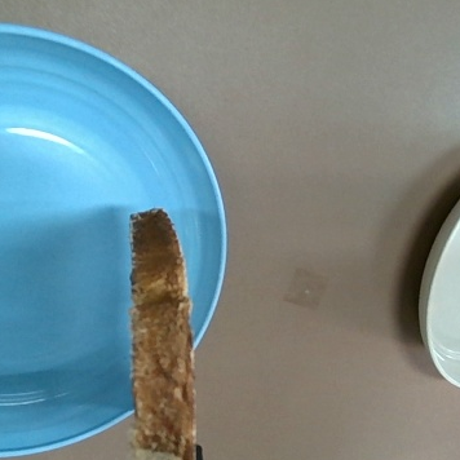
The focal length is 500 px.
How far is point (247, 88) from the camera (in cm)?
26.7
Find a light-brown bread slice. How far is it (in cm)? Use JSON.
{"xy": [162, 371], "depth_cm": 11.2}
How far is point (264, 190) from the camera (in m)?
0.293
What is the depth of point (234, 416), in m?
0.345
